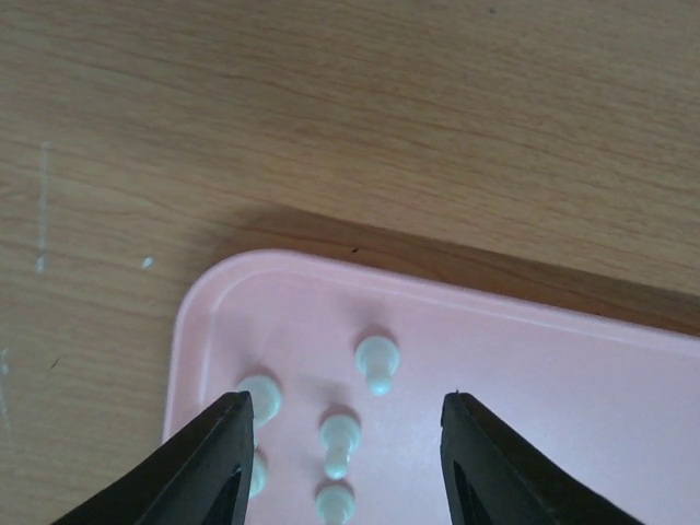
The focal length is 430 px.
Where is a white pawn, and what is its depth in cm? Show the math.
Location: (341, 432)
Edge pixels: (324, 447), (358, 447)
Apparent size = 358 - 324 = 34 px
Physical size ~ 1.3 cm
Depth = focal length * physical size / apparent size = 430 * 1.3 / 34 = 16.4 cm
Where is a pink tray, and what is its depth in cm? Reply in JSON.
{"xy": [602, 393], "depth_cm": 15.7}
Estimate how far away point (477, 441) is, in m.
0.071
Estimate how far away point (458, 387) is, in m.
0.158
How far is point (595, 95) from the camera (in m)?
0.135
